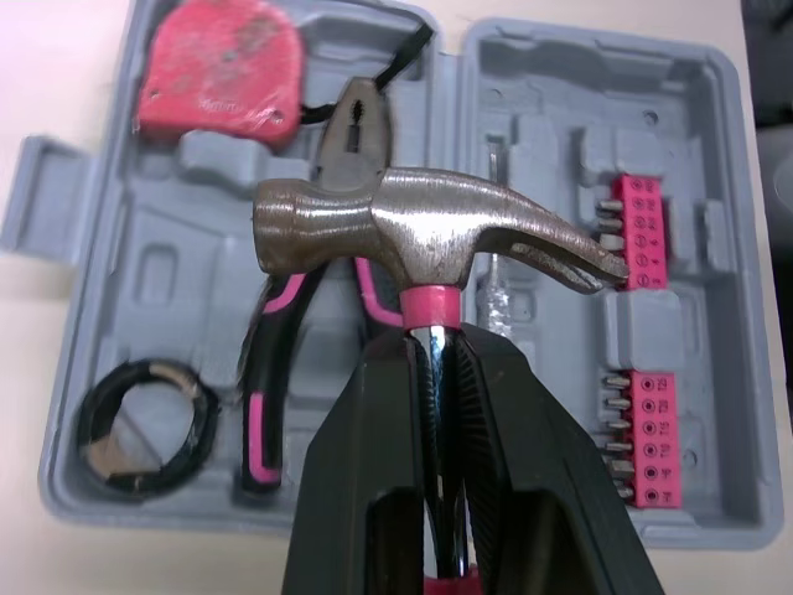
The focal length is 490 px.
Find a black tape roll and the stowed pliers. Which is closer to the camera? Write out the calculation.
Black tape roll: pixel (100, 453), depth ~ 15.8 cm
Stowed pliers: pixel (353, 155), depth ~ 18.2 cm
Depths: 15.8 < 18.2
Closer: black tape roll
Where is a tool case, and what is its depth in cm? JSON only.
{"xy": [582, 105], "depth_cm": 19.8}
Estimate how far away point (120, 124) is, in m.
0.176
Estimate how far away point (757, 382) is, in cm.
17.9
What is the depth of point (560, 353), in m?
0.178
